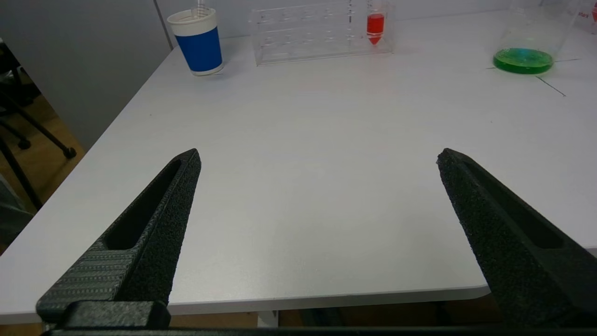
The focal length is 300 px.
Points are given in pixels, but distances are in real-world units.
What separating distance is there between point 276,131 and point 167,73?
0.318m

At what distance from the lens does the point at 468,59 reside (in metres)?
0.479

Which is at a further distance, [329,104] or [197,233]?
[329,104]

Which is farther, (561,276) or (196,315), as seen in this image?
(196,315)

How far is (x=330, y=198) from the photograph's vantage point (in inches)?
11.16

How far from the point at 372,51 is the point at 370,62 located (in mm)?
45

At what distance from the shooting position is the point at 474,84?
41.7 cm

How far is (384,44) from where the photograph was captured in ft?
1.754

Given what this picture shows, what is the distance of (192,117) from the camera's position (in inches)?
16.82

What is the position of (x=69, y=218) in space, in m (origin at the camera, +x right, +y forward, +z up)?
(-0.226, 0.298, -0.052)

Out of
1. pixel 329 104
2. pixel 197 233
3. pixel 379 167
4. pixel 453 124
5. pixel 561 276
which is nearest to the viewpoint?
pixel 561 276

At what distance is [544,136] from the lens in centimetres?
32.0

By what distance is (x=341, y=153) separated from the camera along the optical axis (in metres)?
0.331

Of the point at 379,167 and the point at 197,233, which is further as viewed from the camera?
the point at 379,167

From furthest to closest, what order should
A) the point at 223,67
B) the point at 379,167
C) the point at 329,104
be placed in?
the point at 223,67, the point at 329,104, the point at 379,167

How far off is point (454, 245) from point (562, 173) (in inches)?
5.64

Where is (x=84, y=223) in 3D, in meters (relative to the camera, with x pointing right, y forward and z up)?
(-0.205, 0.290, -0.056)

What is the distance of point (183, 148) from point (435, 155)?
0.291 metres

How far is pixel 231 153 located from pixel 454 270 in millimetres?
252

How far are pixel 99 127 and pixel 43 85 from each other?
6.73 inches

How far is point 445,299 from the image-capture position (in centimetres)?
21.2

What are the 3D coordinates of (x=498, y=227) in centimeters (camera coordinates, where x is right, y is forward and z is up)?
(5.6, 8.2, -1.7)

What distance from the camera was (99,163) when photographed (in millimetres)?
364
